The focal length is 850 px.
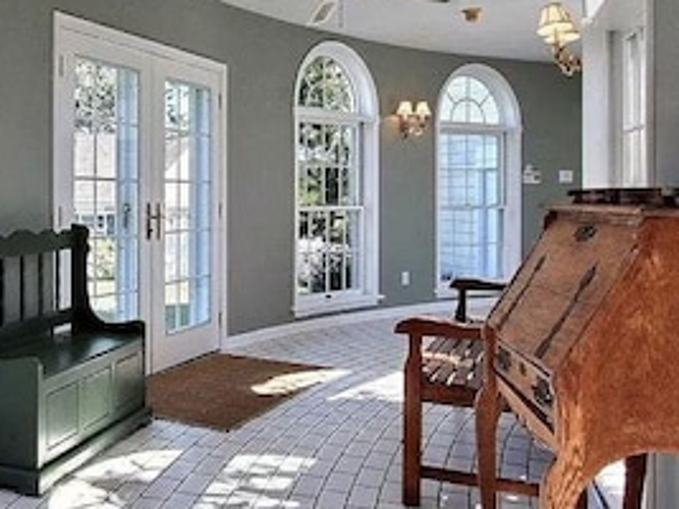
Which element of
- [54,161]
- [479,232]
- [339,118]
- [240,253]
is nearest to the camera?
[54,161]

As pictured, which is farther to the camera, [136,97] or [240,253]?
[240,253]

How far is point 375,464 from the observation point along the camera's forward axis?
3.95 m

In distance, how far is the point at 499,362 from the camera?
236cm

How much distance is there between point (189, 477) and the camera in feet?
11.9

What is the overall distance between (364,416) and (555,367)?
3.04m

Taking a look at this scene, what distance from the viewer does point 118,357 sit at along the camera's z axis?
3.97m

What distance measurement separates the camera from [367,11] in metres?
6.72

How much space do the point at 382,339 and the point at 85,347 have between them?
144 inches

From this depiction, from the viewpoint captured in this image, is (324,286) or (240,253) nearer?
(240,253)

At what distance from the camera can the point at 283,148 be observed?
7180mm

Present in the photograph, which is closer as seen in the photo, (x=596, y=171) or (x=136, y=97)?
(x=596, y=171)

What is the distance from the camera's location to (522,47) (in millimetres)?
8738

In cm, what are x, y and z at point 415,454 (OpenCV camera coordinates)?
(27, 75, 345)

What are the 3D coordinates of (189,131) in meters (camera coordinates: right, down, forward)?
(-1.07, -0.88, 5.98)

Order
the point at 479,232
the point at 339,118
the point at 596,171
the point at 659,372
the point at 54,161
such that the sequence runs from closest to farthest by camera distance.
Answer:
the point at 659,372, the point at 596,171, the point at 54,161, the point at 339,118, the point at 479,232

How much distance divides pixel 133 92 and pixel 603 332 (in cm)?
402

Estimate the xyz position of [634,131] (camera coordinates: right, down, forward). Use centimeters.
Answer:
(106, -47, 341)

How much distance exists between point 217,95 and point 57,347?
2876mm

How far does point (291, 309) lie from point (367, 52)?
8.38 ft

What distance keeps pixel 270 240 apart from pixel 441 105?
2.80m

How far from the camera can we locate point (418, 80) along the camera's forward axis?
28.3 ft

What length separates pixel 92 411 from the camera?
372 centimetres
